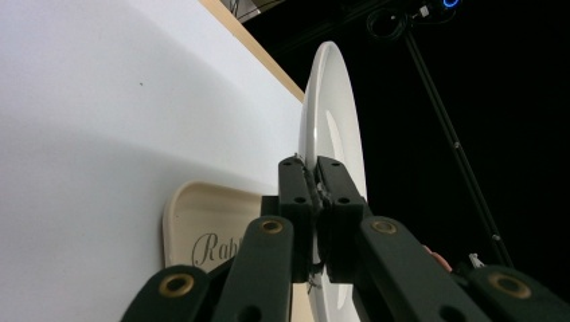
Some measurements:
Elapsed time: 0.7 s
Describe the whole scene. A black gripper with brass-coloured fittings grips a white dish above or beside a white surface with a light wood-coloured edge. A beige item with rounded corners and dark lettering lies on the surface. The background is mostly black, with a thin dark pole and a small blue light near the top.
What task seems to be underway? The gripper seems to be picking up or moving a white dish.
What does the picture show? A black robotic gripper holds a white dish on its edge near a white surface with a beige, rounded-corner item on it.
In this picture, how far from the camera is the plate near <332, 126> in cm? Roughly 24.1 cm.
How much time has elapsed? The elapsed time is 0.7 s.
